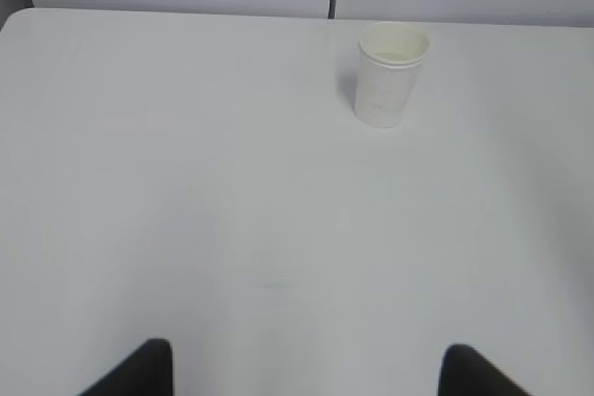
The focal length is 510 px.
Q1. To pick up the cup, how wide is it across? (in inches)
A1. 2.3

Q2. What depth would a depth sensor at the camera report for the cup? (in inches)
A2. 20.9

